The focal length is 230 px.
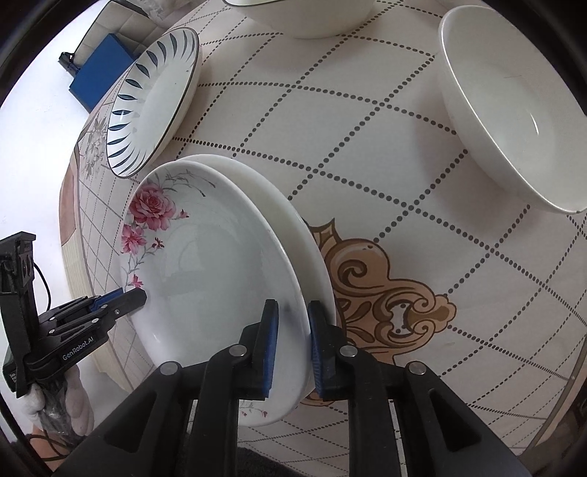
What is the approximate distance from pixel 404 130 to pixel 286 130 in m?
0.083

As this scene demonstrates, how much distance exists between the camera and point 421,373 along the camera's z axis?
0.060 m

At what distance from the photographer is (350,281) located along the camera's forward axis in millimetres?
150

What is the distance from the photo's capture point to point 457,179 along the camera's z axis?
11.1cm

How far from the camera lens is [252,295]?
0.149m

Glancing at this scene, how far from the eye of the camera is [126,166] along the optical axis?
8.38 inches

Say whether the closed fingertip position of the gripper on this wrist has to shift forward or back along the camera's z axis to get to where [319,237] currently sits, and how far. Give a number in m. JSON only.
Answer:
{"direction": "forward", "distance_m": 0.024}

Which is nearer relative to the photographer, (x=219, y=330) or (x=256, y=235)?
(x=256, y=235)

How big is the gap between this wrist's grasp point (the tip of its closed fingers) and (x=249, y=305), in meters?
0.038

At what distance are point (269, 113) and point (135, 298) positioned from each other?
0.682 feet

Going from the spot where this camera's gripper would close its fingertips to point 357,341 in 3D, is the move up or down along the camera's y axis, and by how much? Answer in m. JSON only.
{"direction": "down", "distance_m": 0.033}

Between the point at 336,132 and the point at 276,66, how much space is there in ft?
0.272

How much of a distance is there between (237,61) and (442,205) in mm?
207

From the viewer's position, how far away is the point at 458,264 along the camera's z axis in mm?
119

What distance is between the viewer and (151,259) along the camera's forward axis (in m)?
0.189

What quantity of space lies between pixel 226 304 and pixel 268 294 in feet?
0.151

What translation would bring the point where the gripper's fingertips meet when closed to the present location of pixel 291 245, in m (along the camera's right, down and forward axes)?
(-0.001, -0.038, -0.014)

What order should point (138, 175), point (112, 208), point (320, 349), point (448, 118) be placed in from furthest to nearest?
point (112, 208), point (138, 175), point (448, 118), point (320, 349)

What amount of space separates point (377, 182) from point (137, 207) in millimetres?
193

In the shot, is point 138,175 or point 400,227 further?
point 138,175

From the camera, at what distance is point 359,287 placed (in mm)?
148

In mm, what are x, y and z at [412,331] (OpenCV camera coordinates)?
(87, 59, 137)

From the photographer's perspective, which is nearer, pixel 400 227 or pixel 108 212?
pixel 400 227

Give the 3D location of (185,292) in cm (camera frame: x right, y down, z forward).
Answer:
(-9.5, 3.9, 18.5)

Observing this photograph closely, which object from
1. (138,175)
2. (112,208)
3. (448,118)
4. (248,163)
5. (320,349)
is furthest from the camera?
(112,208)

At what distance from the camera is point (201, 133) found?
176mm

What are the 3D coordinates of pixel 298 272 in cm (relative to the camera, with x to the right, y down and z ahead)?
(0.3, 1.2, 11.6)
